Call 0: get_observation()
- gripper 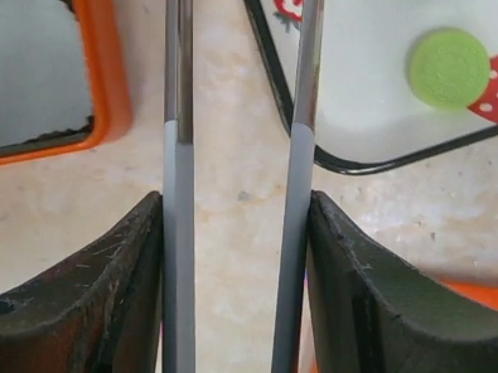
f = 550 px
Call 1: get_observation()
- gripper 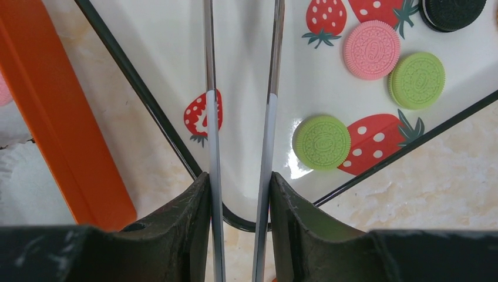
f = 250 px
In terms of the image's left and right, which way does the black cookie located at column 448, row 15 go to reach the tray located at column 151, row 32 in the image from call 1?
left
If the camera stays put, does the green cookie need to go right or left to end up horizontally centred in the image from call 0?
left
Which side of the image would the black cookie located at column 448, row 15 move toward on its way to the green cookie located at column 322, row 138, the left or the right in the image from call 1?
left
